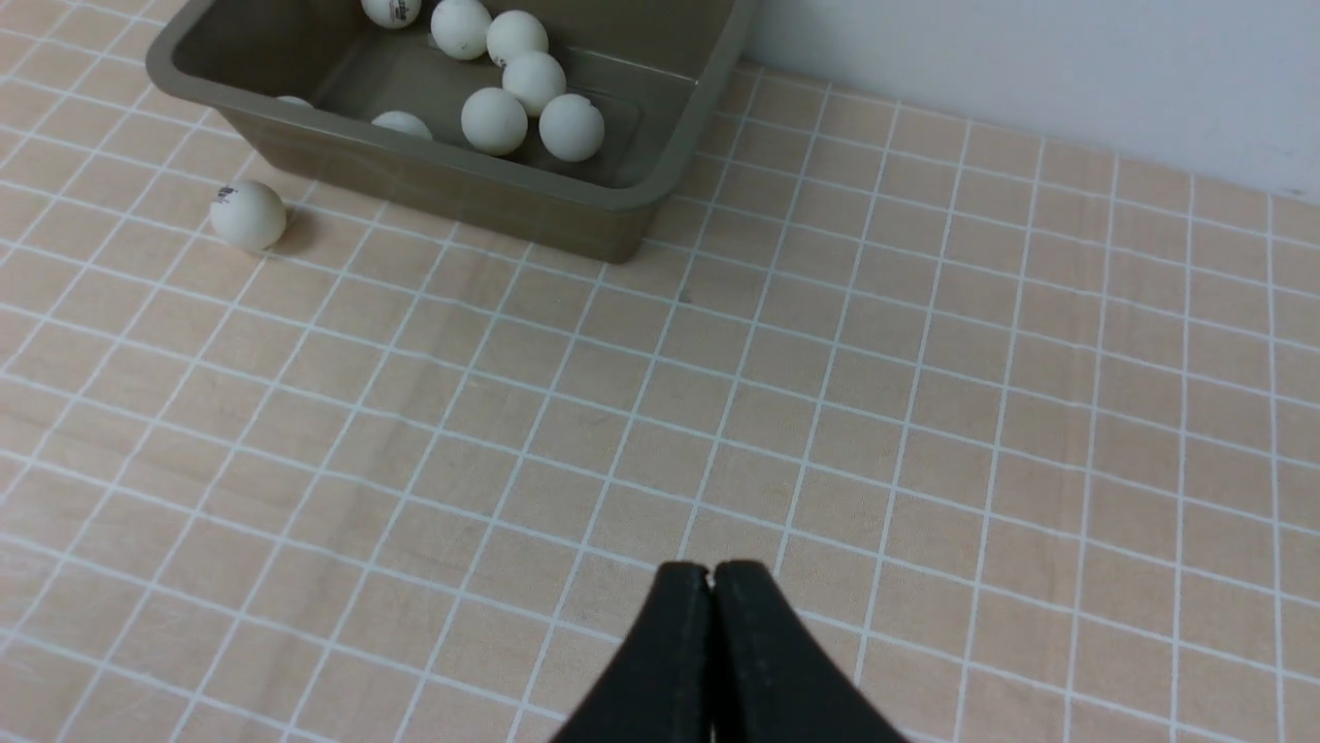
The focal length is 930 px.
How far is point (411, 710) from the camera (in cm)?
42.5
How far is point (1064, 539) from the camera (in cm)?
47.3
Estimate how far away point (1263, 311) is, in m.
0.55
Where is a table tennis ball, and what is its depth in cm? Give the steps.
Location: (244, 207)
Edges: (233, 246), (263, 185)
Size in pixels = √((263 − 233)² + (246 − 185)²) = 68 px
Physical size ≈ 3.9 cm
Depth = focal length × physical size ÷ size in pixels = 930 × 3.9 ÷ 68 = 53.3 cm
